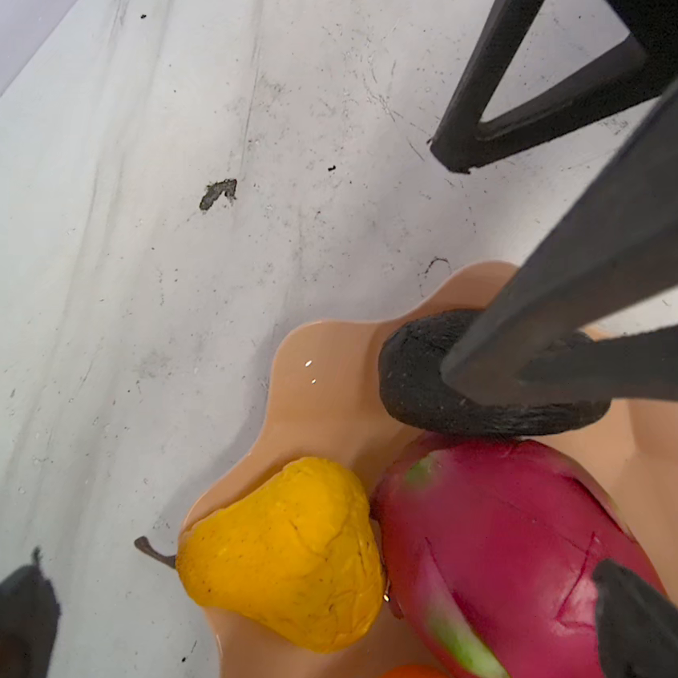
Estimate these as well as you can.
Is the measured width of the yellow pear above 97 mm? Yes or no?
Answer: No
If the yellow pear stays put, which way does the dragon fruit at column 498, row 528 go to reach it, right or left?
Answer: Left
